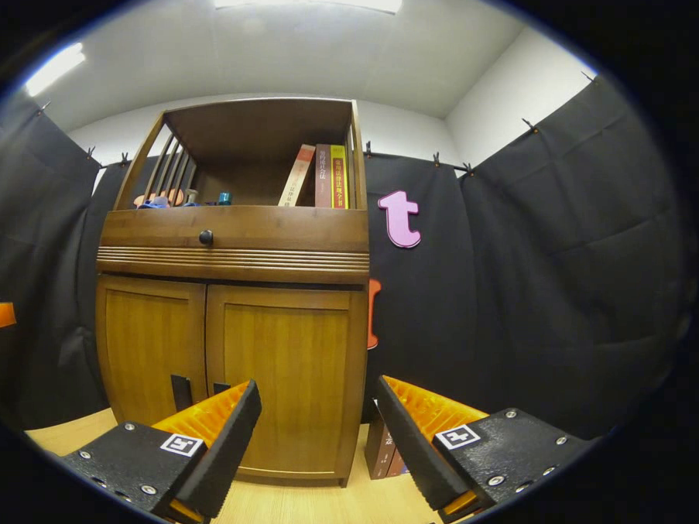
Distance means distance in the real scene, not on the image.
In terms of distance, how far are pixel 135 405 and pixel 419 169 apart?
5.385 ft

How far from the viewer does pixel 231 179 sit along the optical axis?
2.998ft

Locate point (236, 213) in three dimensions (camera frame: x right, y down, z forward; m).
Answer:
(-0.212, -0.107, 0.430)

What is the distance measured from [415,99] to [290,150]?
2363 millimetres

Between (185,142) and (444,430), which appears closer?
(444,430)

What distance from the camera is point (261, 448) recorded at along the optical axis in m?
0.340

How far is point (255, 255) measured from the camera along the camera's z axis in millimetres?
414

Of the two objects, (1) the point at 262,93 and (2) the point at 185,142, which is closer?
(2) the point at 185,142

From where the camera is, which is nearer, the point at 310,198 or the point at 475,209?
the point at 310,198

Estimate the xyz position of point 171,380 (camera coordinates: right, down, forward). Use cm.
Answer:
(-31.3, 25.0, 31.8)

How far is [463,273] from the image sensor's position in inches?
44.72

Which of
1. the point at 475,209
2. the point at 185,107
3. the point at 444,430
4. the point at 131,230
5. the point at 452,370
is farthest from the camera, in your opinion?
the point at 475,209

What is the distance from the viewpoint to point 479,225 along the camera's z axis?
3.907ft

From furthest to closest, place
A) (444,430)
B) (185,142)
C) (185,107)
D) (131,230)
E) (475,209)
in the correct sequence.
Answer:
(475,209), (185,142), (185,107), (131,230), (444,430)

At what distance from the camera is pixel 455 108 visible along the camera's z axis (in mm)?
2217

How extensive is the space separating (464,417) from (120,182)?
153.3 cm

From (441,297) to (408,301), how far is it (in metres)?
0.172

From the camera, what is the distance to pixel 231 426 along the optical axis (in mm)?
80

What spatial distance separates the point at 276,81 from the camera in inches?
74.58

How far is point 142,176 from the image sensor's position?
877mm

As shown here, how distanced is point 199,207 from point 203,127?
535 millimetres

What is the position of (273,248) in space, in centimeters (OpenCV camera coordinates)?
(-13.3, -2.8, 42.4)

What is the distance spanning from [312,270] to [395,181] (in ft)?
3.299
